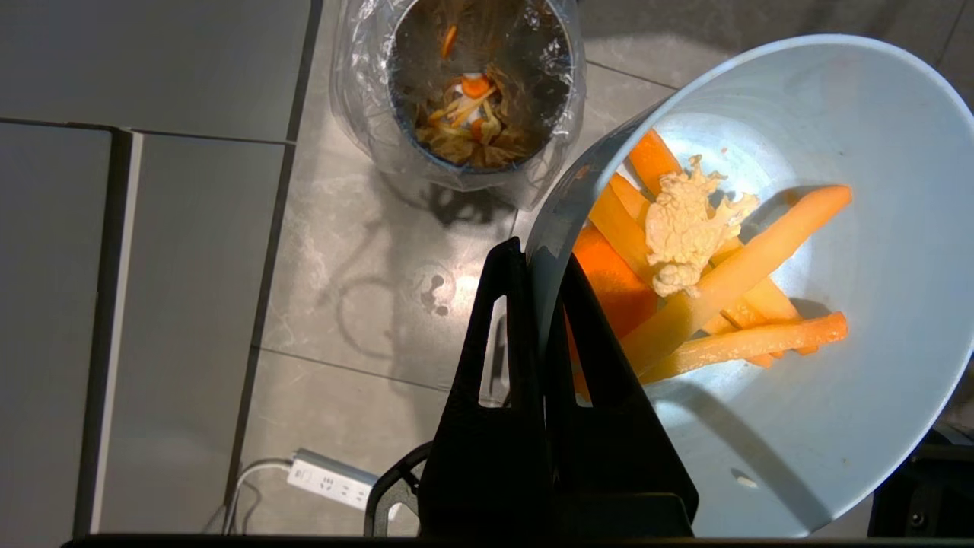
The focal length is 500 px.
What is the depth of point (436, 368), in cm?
87.5
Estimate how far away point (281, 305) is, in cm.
83.1
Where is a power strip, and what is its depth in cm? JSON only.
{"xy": [319, 474], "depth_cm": 88.5}
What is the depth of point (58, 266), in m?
0.325
